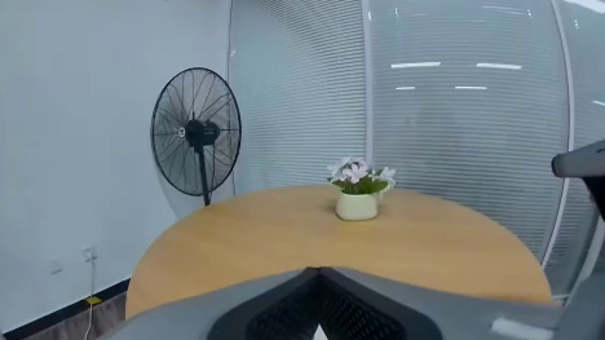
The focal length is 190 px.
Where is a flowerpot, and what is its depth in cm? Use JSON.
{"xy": [356, 208], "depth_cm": 54.7}
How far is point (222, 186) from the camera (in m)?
1.487
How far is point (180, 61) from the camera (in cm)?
117.8
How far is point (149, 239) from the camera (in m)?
1.088
